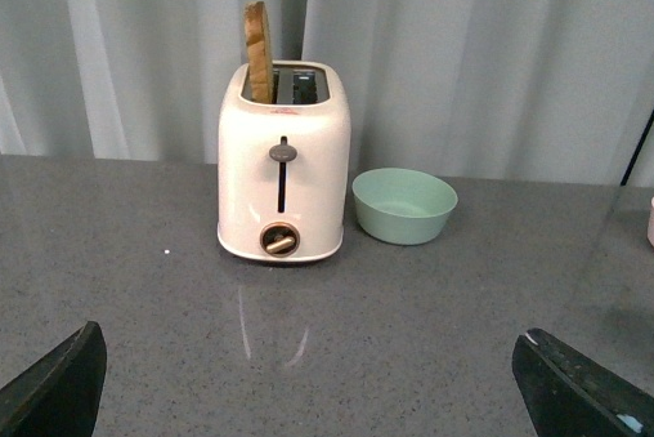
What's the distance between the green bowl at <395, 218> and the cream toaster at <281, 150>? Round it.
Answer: approximately 17 centimeters
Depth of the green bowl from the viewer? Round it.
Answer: approximately 55 centimeters
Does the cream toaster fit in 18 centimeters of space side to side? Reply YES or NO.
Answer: YES
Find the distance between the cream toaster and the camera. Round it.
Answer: approximately 45 centimeters
